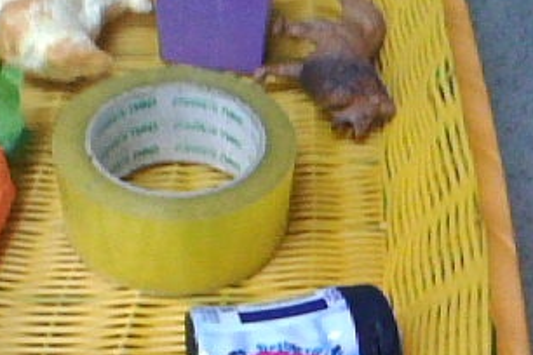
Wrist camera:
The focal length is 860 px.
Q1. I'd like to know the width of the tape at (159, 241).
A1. 0.102 m

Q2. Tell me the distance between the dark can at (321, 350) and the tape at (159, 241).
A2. 0.090 m

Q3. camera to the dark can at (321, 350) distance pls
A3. 0.315 m

